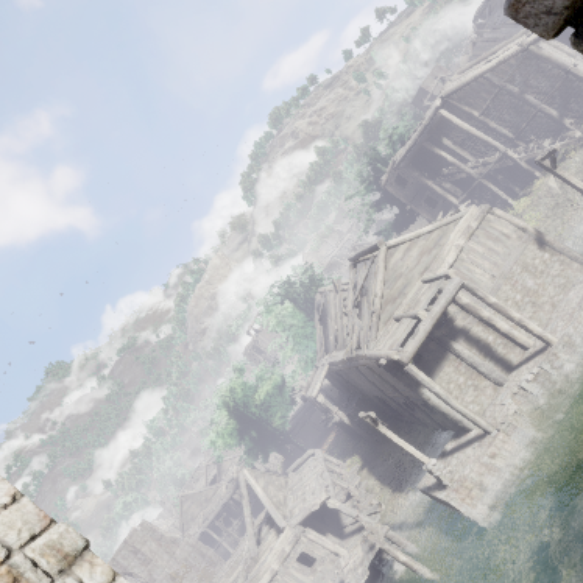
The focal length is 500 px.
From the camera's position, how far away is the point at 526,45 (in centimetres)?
3648

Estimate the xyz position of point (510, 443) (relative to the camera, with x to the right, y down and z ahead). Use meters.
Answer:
(8.87, 6.39, 21.03)

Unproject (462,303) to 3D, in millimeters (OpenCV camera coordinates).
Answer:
(7943, 790, 25086)

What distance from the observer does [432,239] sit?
2605 centimetres

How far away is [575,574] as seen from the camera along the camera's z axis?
14.5m

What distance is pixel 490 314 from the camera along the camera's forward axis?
82.2ft

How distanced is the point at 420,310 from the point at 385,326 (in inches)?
95.6

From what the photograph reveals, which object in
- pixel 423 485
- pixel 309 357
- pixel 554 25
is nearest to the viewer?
pixel 554 25

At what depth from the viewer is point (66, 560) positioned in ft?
10.7

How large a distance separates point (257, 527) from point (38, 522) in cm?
3082

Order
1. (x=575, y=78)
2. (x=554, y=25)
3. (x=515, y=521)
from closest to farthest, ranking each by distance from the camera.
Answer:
(x=554, y=25) < (x=515, y=521) < (x=575, y=78)

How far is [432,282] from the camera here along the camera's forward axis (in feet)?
80.5

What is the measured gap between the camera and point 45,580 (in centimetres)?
303

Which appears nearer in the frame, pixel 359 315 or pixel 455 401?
pixel 455 401

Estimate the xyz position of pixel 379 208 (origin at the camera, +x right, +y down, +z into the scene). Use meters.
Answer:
(7.95, -7.37, 50.14)

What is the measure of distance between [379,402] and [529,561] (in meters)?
15.6

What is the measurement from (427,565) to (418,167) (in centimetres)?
3042

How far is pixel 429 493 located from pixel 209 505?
35496 mm

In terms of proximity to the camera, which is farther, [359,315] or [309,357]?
[309,357]

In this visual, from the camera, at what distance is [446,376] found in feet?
80.1

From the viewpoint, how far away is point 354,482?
30.2m

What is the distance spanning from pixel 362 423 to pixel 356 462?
5.64m

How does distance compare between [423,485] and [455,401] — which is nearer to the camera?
[455,401]
